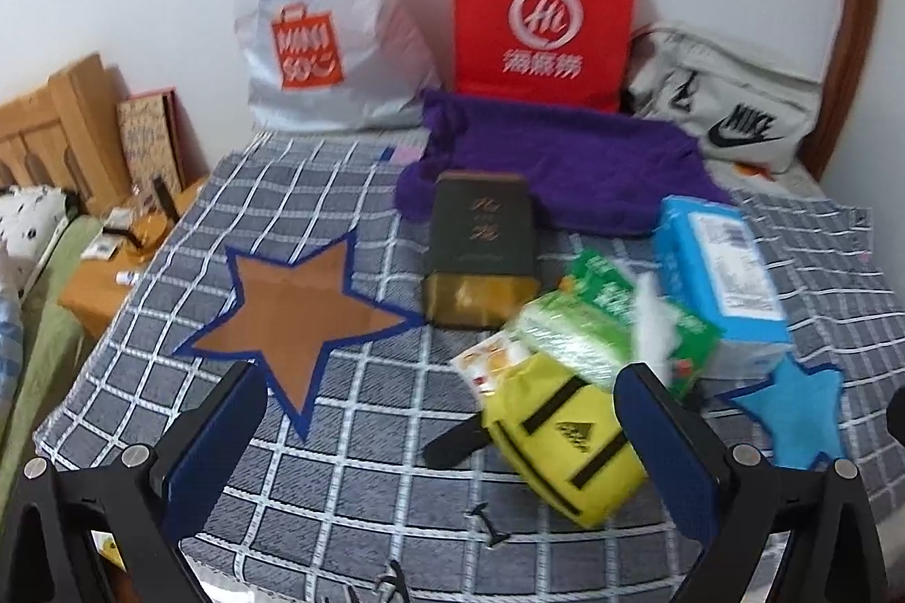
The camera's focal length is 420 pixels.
Is the grey Nike bag near (726, 102) positioned nearer to the camera than the blue tissue box near (720, 279), or farther away from it? Answer with closer or farther. farther
which direction does the grey Nike bag near (726, 102) need to be dragged to reach the purple cloth near (557, 170), right or left? left
When the dark tea box near (482, 251) is the comparison point, does the grey Nike bag near (726, 102) sit farther from the camera or closer to it? farther
Does the dark tea box near (482, 251) need to move down or up in the image so that it reaches the grey Nike bag near (726, 102)? up
Answer down or up: on screen, which way is the white plastic bag near (319, 14) from the dark tea box near (482, 251)? up
i need to know: does the green tissue pack go farther from the camera or closer to the camera when it's moved to the white plastic bag near (319, 14)? farther
Does sliding the green tissue pack across to the purple cloth near (557, 170) bring it closer to the camera or take it farther from the camera? farther
Is the dark tea box near (482, 251) more than 6 inches wide from edge to edge? (yes/no) no
